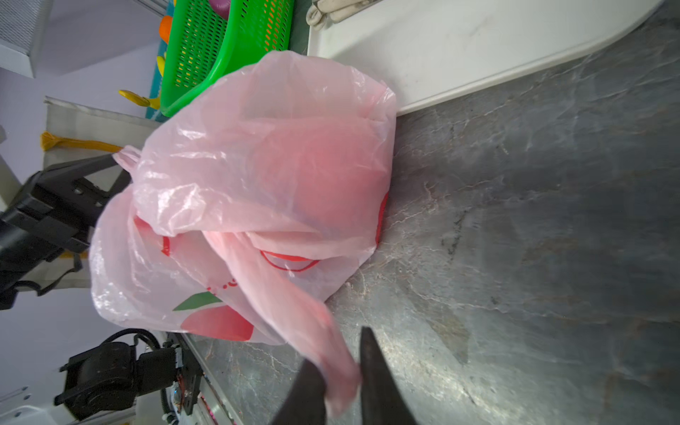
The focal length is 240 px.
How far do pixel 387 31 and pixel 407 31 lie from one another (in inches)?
0.89

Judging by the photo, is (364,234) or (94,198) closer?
(364,234)

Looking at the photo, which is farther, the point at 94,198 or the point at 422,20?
the point at 94,198

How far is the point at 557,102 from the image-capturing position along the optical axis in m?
0.134

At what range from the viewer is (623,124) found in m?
0.116

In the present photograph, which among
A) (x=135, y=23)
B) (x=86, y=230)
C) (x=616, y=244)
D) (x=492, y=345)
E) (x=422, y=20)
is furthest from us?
(x=135, y=23)

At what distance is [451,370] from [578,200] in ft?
0.383

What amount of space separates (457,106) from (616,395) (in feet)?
0.541

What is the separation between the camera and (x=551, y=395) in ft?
0.392

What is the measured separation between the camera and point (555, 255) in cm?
12.6

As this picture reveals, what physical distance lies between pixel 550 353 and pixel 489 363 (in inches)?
1.21

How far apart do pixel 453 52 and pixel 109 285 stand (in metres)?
0.265

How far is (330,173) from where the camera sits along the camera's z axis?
0.145m

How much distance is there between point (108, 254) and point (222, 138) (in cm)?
10.1

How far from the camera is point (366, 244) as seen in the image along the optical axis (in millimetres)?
180

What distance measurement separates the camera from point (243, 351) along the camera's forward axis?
1.053 feet

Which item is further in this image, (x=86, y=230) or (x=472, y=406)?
(x=86, y=230)

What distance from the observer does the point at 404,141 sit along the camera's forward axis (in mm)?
196

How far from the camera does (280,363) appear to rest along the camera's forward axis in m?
0.266

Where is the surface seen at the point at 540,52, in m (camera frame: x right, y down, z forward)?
(0.115, -0.083, 0.139)

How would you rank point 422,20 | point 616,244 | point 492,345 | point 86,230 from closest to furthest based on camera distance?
point 616,244, point 492,345, point 422,20, point 86,230

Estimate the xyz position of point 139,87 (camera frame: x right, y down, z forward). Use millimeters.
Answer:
(-555, -296, 647)

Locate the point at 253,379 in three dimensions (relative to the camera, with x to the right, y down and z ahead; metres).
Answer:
(-0.111, 0.203, 0.296)
